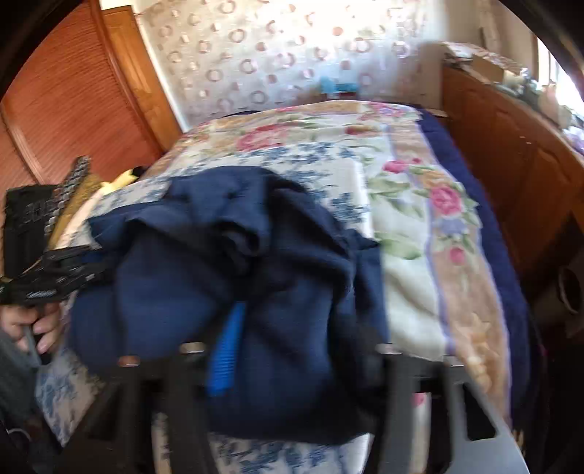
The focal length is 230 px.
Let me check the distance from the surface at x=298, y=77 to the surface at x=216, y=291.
1872 mm
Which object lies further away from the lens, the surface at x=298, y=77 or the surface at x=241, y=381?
The surface at x=298, y=77
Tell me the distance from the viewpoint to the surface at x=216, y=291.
115 mm
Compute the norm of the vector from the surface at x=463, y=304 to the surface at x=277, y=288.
396 mm
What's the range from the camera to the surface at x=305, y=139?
798 mm
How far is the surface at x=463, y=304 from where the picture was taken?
321 mm
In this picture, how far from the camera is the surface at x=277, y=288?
105 mm
